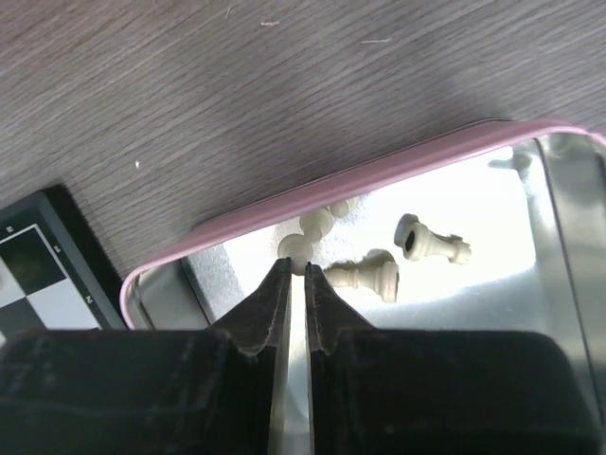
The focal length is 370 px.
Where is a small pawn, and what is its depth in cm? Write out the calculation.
Location: (419, 244)
Edges: (397, 231), (464, 263)
Apparent size = √((464 - 397)² + (263 - 231)²) = 74 px
Real size ≈ 3.3 cm
Distance = focal length · real size / apparent size = 370 · 3.3 / 74 = 16.5 cm
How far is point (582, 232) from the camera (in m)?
0.165
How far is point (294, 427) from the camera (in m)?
0.221
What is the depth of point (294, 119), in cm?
17.3
